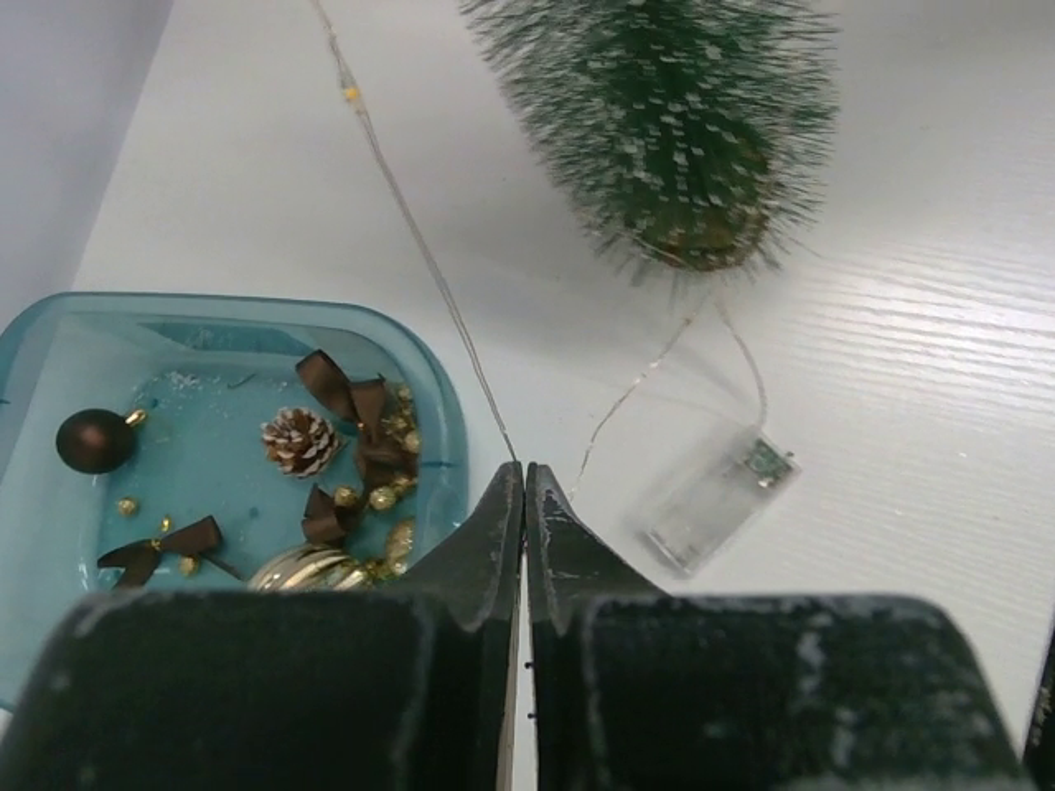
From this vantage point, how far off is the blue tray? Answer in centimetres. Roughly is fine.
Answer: approx. 46 centimetres
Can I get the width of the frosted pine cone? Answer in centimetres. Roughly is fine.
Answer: approx. 4 centimetres
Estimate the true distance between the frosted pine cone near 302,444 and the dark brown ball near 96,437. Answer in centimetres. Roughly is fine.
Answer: approx. 18 centimetres
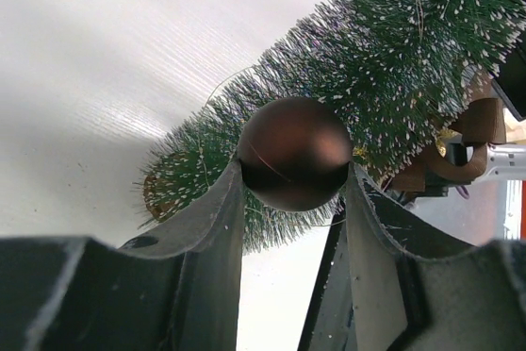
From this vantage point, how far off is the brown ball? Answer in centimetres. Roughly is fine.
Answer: approx. 14 centimetres
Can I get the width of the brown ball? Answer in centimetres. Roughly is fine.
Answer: approx. 5 centimetres
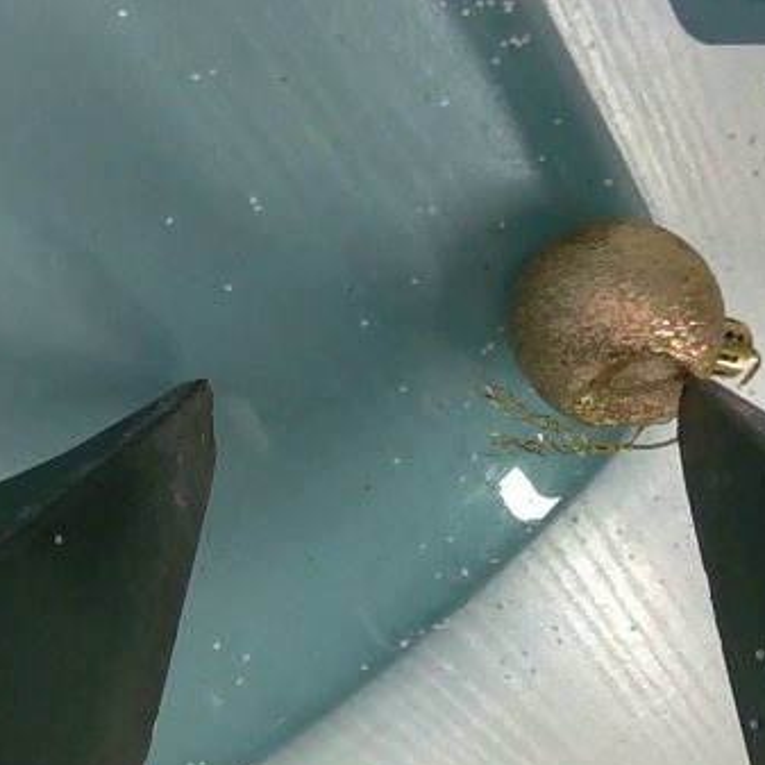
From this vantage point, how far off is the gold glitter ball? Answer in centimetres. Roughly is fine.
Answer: approx. 15 centimetres
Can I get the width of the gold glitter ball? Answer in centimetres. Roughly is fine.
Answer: approx. 4 centimetres
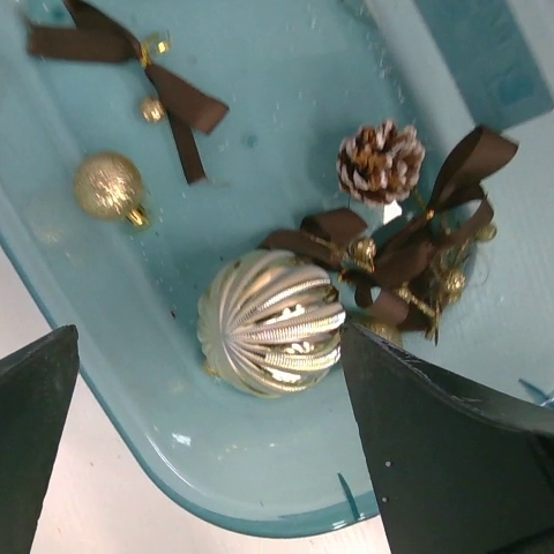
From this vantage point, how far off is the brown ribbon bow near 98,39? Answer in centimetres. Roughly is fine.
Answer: approx. 25 centimetres
